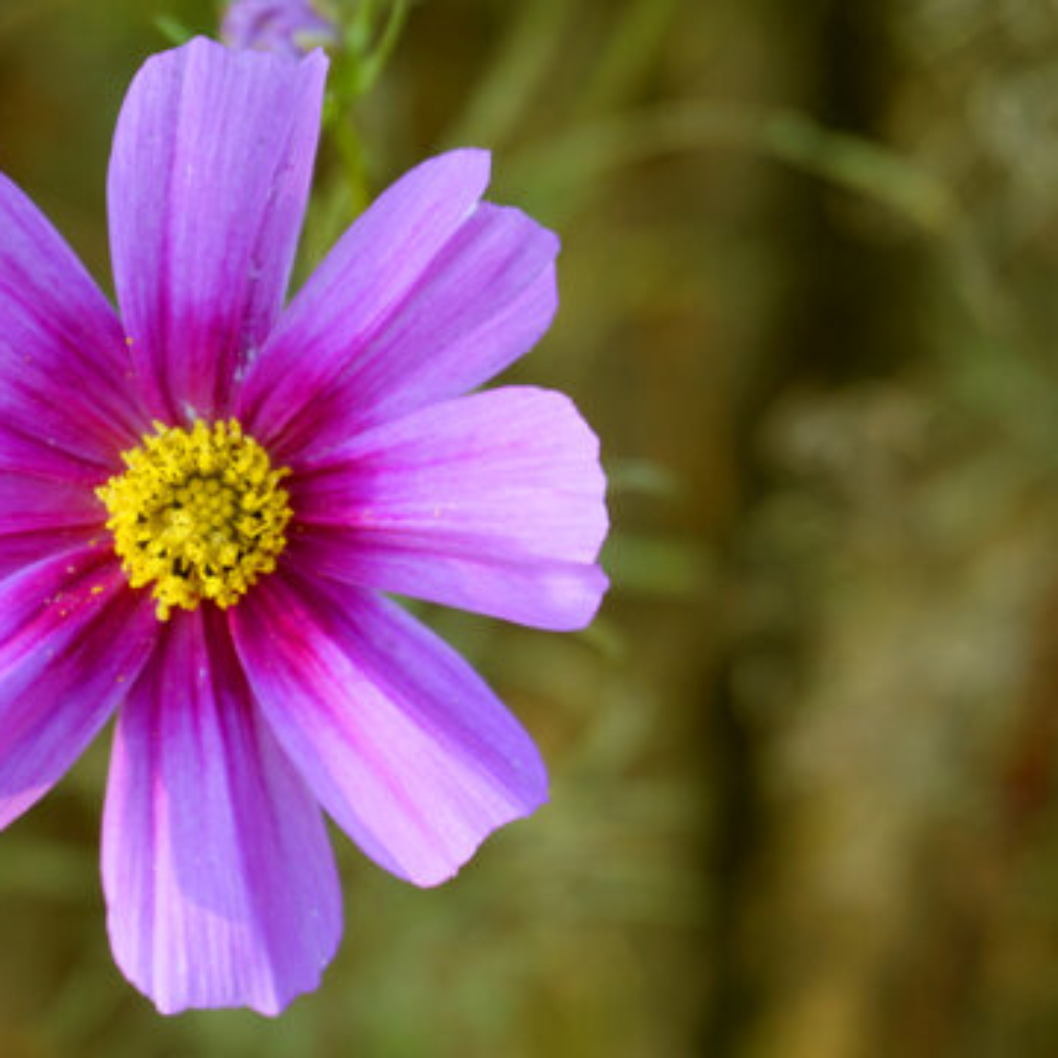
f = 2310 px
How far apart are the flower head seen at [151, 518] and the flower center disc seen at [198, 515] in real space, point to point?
0.004 meters
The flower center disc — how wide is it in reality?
0.014 meters
